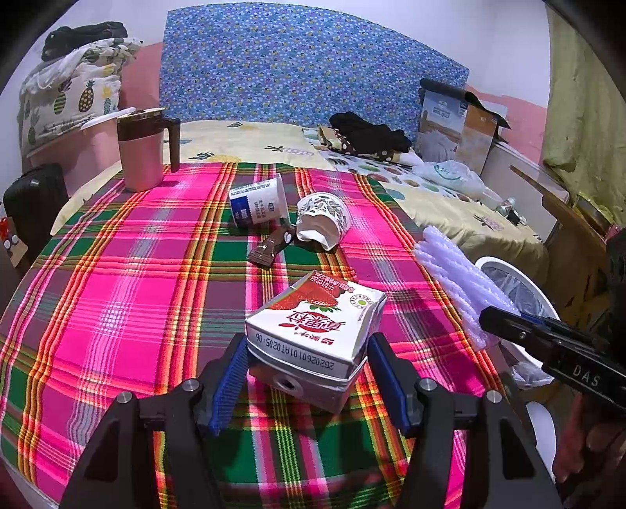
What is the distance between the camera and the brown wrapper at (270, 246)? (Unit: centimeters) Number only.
24.0
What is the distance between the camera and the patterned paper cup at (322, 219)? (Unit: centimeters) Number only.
25.1
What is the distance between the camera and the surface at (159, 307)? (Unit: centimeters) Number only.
17.2
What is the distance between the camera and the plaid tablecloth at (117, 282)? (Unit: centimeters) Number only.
17.6
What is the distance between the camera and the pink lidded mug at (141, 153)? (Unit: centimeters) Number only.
26.7
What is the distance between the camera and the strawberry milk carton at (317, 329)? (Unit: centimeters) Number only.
10.1
